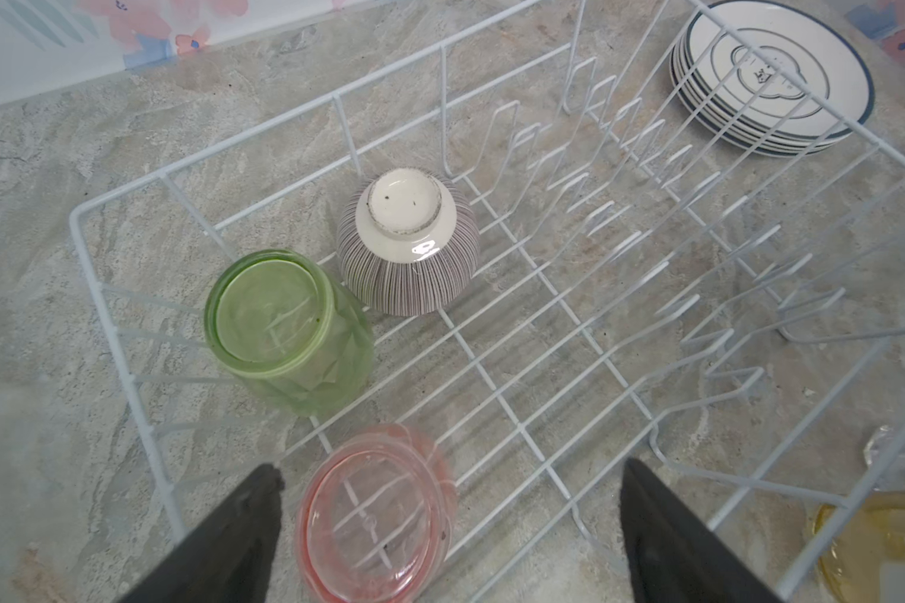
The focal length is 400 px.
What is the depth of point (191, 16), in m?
0.42
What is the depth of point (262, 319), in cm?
20.1
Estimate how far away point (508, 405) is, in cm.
27.5
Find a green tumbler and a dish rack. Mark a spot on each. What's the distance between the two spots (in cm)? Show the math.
Green tumbler: at (283, 319), depth ≈ 20.1 cm
Dish rack: at (715, 307), depth ≈ 33.5 cm
Offset in the image plane ≈ 30.9 cm
Depth offset = 33.5 − 20.1 = 13.4 cm
Distance = √(offset in the image plane² + depth offset²) = √(30.9² + 13.4²) = 33.7 cm
